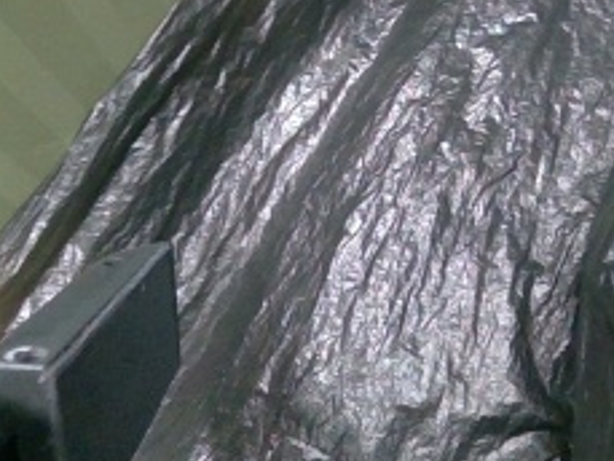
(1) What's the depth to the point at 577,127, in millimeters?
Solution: 133 millimeters.
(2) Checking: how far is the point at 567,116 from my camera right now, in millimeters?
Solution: 135 millimeters.
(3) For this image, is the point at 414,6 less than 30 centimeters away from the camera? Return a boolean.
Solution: True
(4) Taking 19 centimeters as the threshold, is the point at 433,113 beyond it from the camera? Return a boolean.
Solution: False
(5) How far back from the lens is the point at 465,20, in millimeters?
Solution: 161 millimeters.
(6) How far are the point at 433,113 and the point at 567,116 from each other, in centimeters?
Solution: 3.2 centimeters.
